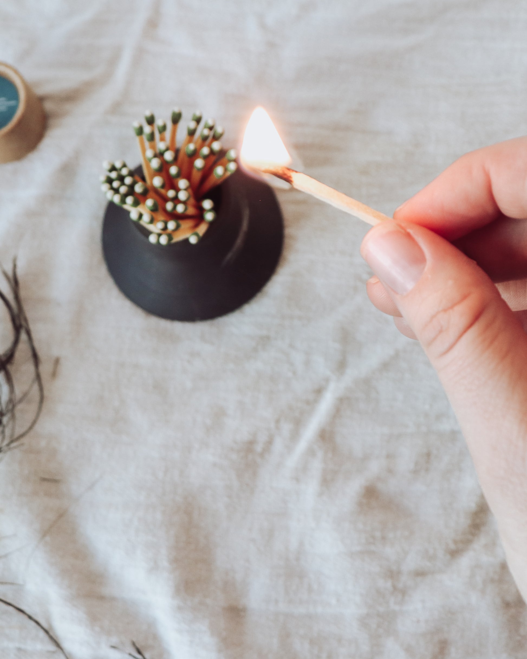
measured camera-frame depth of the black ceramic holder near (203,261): 24.2 cm
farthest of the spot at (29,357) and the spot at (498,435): The spot at (29,357)
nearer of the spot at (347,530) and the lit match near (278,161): The lit match near (278,161)
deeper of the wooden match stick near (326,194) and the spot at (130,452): The spot at (130,452)
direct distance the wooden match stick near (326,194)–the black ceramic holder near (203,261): 7.6 cm
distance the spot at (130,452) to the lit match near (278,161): 11.9 cm
